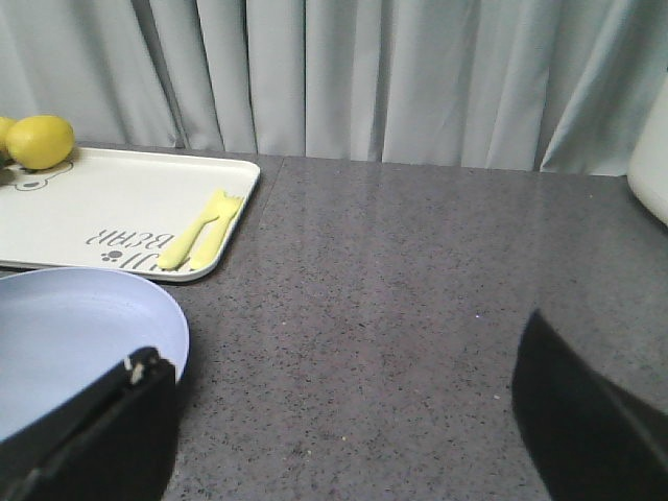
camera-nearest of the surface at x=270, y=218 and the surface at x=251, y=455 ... surface at x=251, y=455
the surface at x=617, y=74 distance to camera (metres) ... 0.676
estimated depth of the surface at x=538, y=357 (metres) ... 0.102
